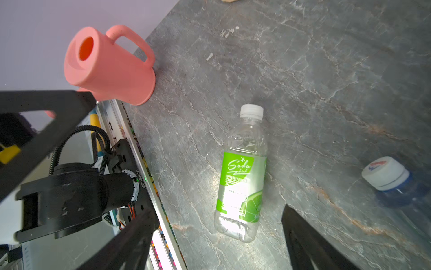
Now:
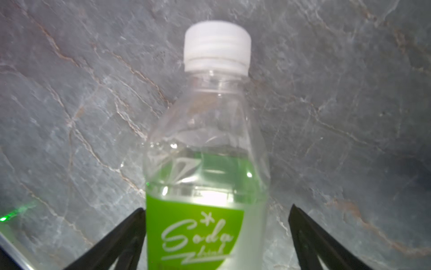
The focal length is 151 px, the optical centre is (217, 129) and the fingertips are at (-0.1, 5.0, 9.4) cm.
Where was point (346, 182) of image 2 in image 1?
[318, 176]
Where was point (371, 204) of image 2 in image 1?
[334, 192]
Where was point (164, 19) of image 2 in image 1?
[233, 97]
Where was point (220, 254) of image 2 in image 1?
[245, 172]
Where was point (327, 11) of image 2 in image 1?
[302, 96]
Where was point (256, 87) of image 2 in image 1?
[270, 125]
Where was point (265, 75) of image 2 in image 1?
[274, 120]
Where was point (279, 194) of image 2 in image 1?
[281, 178]
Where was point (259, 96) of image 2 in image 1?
[271, 129]
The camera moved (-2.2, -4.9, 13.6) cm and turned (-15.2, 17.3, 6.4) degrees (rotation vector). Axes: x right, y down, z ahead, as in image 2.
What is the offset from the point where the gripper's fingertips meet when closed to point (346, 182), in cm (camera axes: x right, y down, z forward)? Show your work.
Match in image 1: (318, 176)
Lens distortion: small
Corrected for the turn = (318, 176) rotated by (15.2, -17.3, -6.4) degrees = (261, 124)
Shift in x = 261 - 346 = -85 px
Pixels from centre = 261 - 217 = 44 px
Depth = (focal length × move right - pixels from centre × move ahead) / shift = (151 × (-2.2) - 44 × 13.6) / (-85) = (-332.2 - 598.4) / (-85) = -930.6 / (-85) = 10.9 cm
Right of the camera ≈ 9.3 cm
Down from the camera ≈ 3.6 cm
From the fingertips = (right, down, depth) - fingertips = (9.3, 3.6, 10.9) - (-0.1, 5.0, 9.4) = (9.4, -1.4, 1.5) cm
Would closing now pinch that exact spot? no
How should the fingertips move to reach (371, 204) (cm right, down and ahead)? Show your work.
Match in image 1: (334, 192)
Lens distortion: small
Corrected for the turn = (334, 192) rotated by (15.2, -17.3, -6.4) degrees = (272, 134)
Shift in x = 272 - 371 = -99 px
Pixels from centre = 272 - 217 = 55 px
Depth = (focal length × move right - pixels from centre × move ahead) / shift = (151 × (-2.2) - 55 × 13.6) / (-99) = (-332.2 - 748) / (-99) = -1080.2 / (-99) = 10.9 cm
Right of the camera ≈ 11.1 cm
Down from the camera ≈ 5.1 cm
From the fingertips = (right, down, depth) - fingertips = (11.1, 5.1, 10.9) - (-0.1, 5.0, 9.4) = (11.2, 0.1, 1.5) cm
Would closing now pinch that exact spot? no
